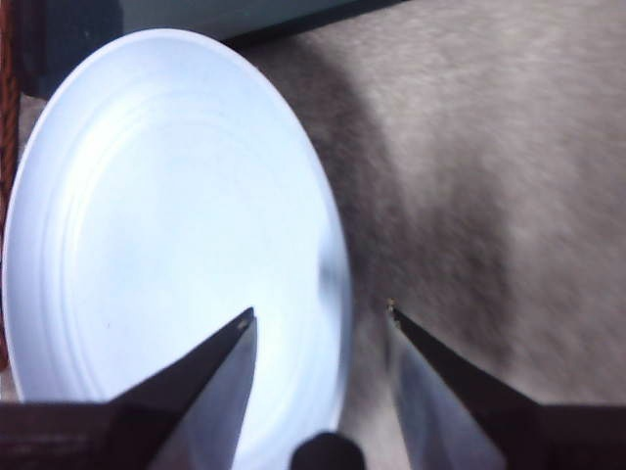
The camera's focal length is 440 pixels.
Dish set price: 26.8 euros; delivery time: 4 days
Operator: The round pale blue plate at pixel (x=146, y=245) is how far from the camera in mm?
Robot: 199 millimeters.
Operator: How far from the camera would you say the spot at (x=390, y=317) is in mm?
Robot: 123 millimeters.
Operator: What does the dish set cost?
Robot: 26.8 euros
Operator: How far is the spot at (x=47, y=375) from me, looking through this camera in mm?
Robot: 211 millimeters.
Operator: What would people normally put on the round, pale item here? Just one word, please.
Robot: Food
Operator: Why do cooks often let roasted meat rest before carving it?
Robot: Resting helps the meat keep more of its juices when it is cut.
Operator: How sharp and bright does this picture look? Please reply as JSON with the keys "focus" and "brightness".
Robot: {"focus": "soft and somewhat blurry", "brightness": "bright on the plate, dimmer on the surface around it"}
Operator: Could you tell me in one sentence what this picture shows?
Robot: A close view from above of a pale, round plate on a mottled grey-brown surface, with two gripper fingers reaching in from the bottom edge.
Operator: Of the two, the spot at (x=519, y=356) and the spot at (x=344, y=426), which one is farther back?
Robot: The spot at (x=344, y=426).
